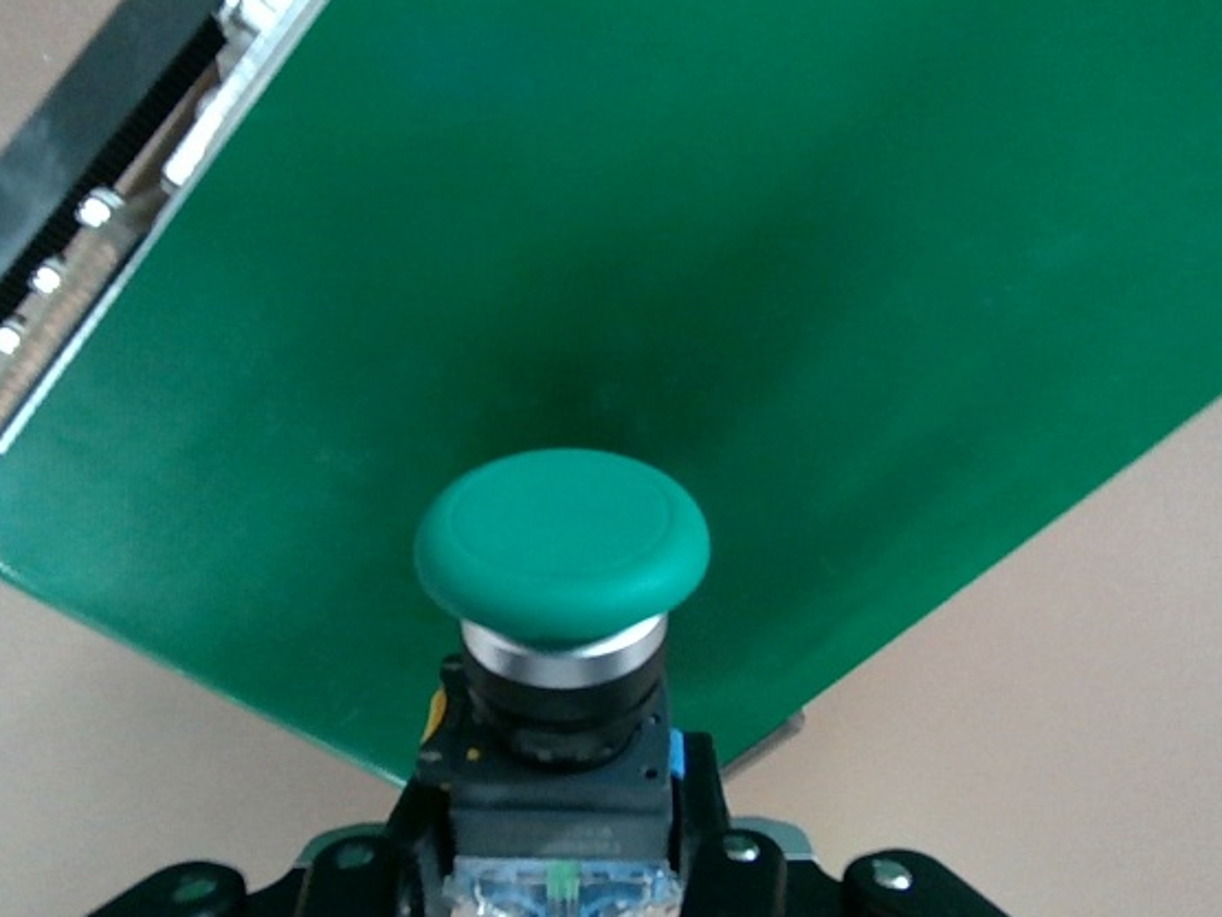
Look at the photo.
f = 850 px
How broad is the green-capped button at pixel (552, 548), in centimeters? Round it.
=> Roughly 4 centimeters
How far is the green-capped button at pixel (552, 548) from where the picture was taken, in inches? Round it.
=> Roughly 4 inches
